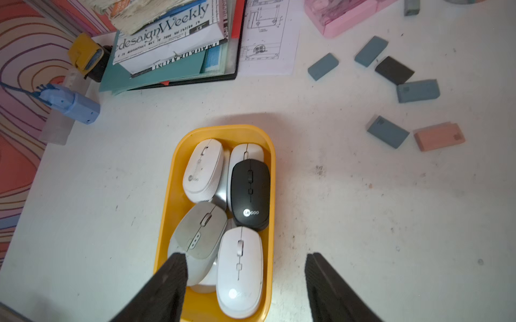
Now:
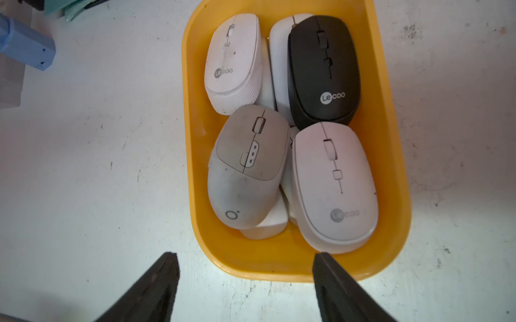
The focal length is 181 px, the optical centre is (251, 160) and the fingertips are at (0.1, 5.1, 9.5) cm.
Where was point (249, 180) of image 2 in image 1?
[189, 257]
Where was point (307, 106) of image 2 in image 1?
[236, 214]
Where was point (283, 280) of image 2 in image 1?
out of view
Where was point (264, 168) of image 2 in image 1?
[200, 251]
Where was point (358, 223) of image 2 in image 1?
[245, 301]
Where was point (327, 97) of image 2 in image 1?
[247, 212]
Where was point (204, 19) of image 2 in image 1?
[190, 140]
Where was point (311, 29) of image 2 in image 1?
[245, 167]
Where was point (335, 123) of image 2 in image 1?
[250, 229]
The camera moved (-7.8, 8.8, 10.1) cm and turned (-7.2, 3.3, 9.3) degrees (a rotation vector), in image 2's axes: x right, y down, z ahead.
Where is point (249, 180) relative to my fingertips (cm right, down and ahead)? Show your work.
Same point in image 1: (189, 257)
Lens distortion: small, but non-square pixels can throw off triangulation
Estimated depth ≈ 15.2 cm
Right of the camera ≈ -0.2 cm
Down from the camera ≈ 1.5 cm
Offset = (right, down, depth) − fingertips = (-0.2, 1.5, 15.2) − (0.1, 5.1, 9.5) = (-0.3, -3.6, 5.7) cm
Would the fingertips close on that exact spot? no
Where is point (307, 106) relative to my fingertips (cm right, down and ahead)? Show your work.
Same point in image 1: (236, 214)
Lens distortion: small, but non-square pixels can throw off triangulation
Estimated depth ≈ 16.4 cm
Right of the camera ≈ 5.1 cm
Down from the camera ≈ -4.6 cm
Offset = (right, down, depth) − fingertips = (5.1, -4.6, 16.4) − (0.1, 5.1, 9.5) = (5.0, -9.7, 6.9) cm
Would the fingertips close on that exact spot? no
